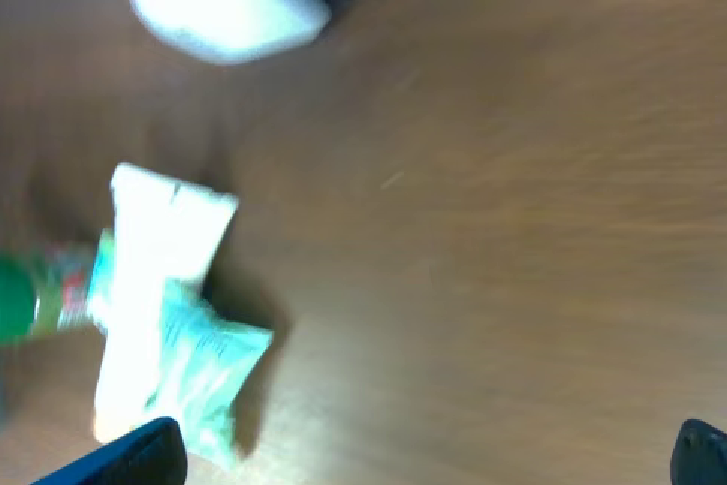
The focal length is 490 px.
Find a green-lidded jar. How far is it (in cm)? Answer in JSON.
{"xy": [17, 292], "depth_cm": 35.1}
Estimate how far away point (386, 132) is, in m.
0.275
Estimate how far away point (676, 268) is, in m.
0.216
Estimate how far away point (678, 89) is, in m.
0.206
